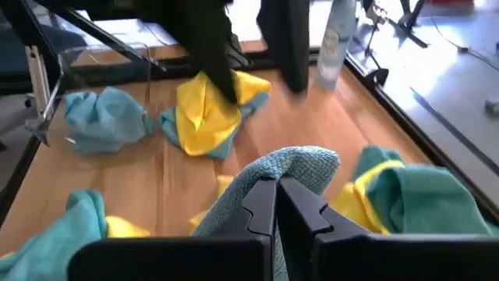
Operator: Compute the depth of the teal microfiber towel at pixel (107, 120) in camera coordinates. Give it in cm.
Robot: 44.0 cm.
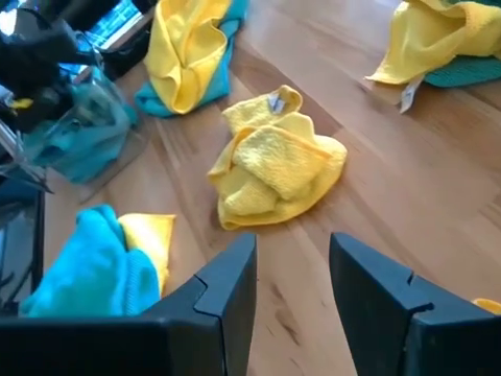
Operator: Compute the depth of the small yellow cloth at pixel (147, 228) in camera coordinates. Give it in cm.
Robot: 35.6 cm.
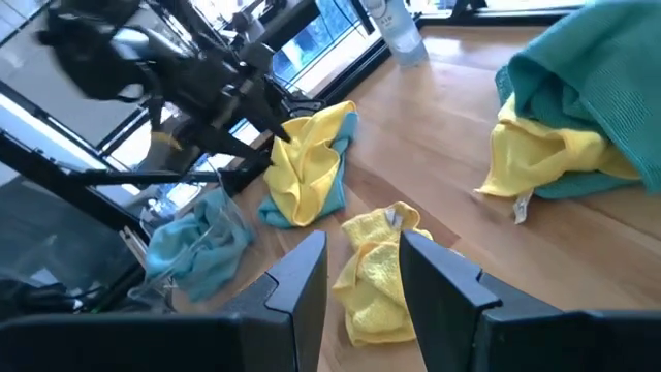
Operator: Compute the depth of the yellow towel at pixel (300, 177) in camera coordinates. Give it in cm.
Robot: 54.3 cm.
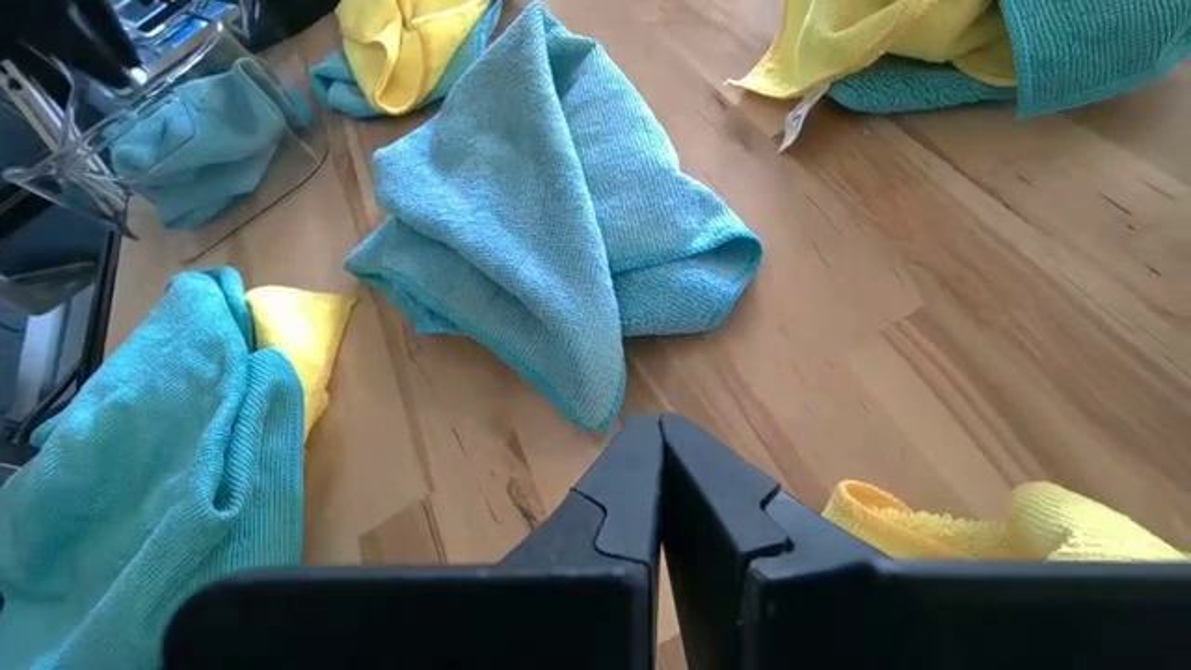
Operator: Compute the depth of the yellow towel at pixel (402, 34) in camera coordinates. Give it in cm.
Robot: 44.4 cm.
